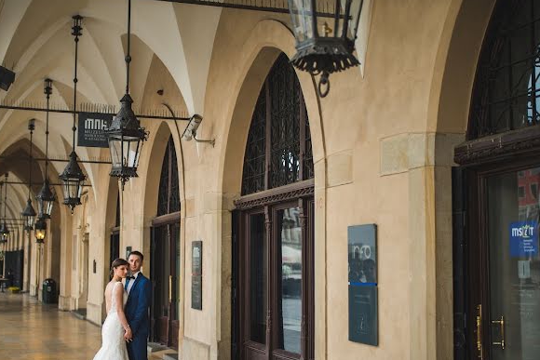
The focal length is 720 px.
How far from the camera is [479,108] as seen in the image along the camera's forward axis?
590 cm

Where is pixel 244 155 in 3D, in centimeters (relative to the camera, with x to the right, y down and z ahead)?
(-38, -36, 1061)

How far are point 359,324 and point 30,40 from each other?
27.9 ft

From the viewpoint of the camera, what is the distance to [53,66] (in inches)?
619

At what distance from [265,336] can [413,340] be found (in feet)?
13.4

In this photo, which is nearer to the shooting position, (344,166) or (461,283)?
(461,283)

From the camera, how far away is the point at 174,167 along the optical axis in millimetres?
14466

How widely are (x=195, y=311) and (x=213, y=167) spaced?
2.38m

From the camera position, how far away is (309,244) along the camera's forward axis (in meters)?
8.46

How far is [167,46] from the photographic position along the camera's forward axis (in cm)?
1113

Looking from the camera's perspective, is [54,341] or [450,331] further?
[54,341]

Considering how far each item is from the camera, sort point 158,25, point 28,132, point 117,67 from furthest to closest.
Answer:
point 28,132 > point 117,67 > point 158,25

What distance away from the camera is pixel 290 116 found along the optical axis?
30.2 feet

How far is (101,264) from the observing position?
775 inches

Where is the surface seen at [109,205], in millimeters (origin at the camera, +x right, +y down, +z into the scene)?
(-4495, 702, 19794)

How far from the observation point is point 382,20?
6559 mm

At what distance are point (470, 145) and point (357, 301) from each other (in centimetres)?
181

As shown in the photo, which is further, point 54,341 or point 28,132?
point 28,132

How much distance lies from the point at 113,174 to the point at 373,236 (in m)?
4.13

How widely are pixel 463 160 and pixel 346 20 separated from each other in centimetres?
211

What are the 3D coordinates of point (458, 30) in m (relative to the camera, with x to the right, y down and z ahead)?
(1.45, -1.16, 5.71)

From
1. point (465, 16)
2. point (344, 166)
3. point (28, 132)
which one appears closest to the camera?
point (465, 16)

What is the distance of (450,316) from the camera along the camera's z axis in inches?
227
